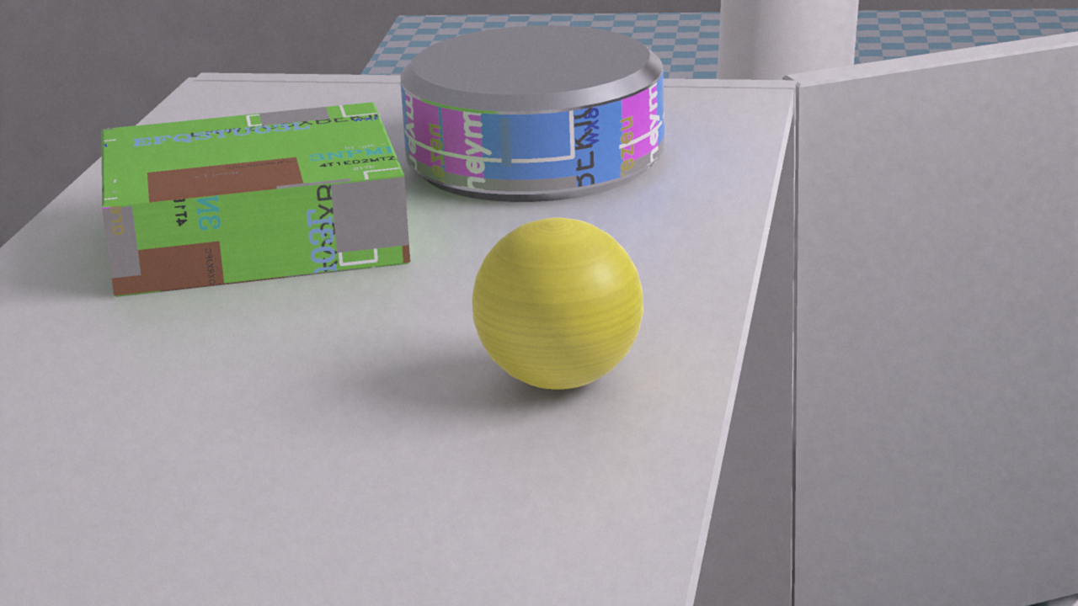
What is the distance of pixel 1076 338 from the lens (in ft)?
2.691

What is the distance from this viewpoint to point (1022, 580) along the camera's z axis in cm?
85.8

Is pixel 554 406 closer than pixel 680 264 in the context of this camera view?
Yes

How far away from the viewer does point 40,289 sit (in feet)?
1.928

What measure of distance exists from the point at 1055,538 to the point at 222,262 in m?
0.426

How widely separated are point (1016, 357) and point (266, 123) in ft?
1.115

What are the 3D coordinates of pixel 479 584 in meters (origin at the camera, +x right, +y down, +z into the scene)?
(-0.012, 0.059, 0.429)

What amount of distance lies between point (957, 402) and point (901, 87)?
138 mm

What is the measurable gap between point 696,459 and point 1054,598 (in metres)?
0.441

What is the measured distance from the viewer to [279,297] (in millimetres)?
575

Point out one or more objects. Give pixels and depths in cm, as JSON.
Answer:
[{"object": "can", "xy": [533, 113], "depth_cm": 62.1}]

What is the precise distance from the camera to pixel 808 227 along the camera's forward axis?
759 millimetres

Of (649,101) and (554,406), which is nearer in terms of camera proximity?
(554,406)

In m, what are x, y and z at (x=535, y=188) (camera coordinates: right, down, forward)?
(-0.001, -0.035, 0.631)

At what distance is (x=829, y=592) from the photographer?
0.826 m

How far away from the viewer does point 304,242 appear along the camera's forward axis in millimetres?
584

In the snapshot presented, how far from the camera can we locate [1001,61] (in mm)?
760

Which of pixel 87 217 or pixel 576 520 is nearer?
pixel 576 520
